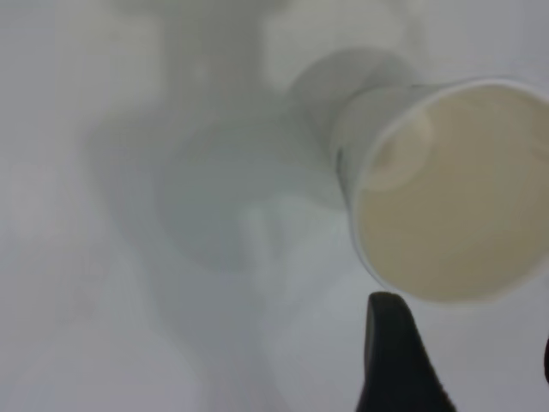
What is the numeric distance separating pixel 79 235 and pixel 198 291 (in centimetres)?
8.1

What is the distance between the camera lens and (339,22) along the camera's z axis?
29.1 cm

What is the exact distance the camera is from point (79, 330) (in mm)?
340

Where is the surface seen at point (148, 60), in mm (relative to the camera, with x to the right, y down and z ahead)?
(-72, -83, 288)

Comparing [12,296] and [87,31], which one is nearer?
[87,31]

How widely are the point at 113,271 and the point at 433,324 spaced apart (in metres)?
0.22

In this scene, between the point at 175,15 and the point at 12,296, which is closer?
the point at 175,15

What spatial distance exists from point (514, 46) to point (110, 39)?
0.23 metres

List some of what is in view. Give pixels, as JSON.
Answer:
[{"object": "cup", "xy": [446, 193]}]

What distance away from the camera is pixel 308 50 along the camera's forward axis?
0.29 meters

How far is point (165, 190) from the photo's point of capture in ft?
1.03

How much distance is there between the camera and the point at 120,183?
31.0 centimetres

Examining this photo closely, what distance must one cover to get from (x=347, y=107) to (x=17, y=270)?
221 millimetres

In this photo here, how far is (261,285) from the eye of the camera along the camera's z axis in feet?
1.13

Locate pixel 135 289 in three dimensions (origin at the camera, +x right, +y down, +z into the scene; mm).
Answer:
(-92, 49, 335)

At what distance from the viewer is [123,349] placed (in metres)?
0.35

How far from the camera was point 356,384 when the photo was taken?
37.7 centimetres

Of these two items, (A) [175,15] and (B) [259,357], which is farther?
(B) [259,357]
